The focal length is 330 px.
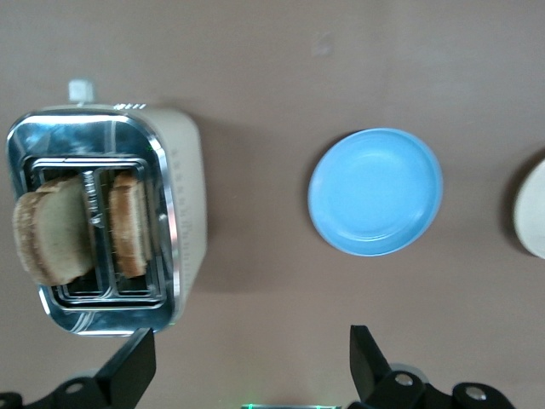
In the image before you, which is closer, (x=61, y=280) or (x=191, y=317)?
(x=61, y=280)

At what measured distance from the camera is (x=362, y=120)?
1.584ft

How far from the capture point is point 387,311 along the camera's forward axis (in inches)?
22.89

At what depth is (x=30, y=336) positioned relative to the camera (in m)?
0.574

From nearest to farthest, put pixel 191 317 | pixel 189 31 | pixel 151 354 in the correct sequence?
1. pixel 151 354
2. pixel 189 31
3. pixel 191 317

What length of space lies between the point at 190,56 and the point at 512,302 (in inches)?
26.46

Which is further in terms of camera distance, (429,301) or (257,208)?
(429,301)

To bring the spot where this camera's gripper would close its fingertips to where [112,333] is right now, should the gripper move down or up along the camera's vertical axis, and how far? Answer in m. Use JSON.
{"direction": "down", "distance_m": 0.078}

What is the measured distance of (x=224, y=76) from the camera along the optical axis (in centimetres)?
45.8

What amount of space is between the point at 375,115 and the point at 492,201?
242 millimetres

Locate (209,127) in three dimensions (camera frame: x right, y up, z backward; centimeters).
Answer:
(-9.6, 11.7, -47.9)

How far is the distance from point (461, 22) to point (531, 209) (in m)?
0.303

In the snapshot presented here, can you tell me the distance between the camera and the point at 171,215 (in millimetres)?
332

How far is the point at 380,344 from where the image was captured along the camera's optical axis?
0.603 m

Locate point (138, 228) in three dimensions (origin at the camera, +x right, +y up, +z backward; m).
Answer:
(-0.129, -0.019, -0.310)

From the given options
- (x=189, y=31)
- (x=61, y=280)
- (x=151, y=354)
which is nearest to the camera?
(x=151, y=354)

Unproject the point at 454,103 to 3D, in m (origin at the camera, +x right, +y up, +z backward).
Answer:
(0.262, 0.153, -0.480)

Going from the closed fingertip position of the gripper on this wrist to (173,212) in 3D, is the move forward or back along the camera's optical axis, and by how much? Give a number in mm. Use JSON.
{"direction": "forward", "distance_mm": 167}

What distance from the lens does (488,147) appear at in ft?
1.641

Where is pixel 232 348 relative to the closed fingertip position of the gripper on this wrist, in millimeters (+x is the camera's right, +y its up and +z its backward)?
(-66, -191, -430)

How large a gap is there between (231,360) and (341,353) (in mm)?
203

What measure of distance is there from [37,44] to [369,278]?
23.54 inches

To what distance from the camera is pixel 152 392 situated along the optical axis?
0.620 metres

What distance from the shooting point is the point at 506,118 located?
48.8 cm

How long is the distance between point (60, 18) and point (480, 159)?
629mm

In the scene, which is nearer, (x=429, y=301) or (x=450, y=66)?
(x=450, y=66)

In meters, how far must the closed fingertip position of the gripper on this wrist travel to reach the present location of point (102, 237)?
0.239
